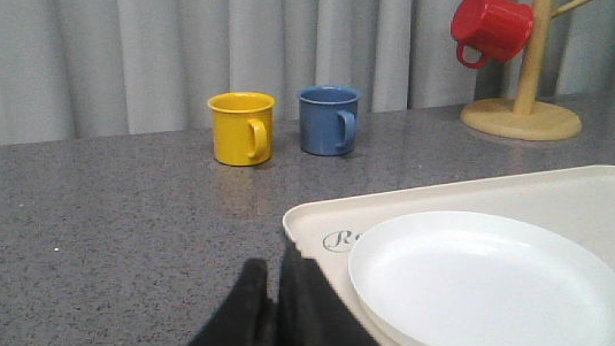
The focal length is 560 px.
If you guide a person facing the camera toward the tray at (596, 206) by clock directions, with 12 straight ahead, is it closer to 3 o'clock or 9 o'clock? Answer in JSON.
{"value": "9 o'clock"}
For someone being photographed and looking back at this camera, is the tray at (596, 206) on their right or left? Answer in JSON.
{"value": "left"}
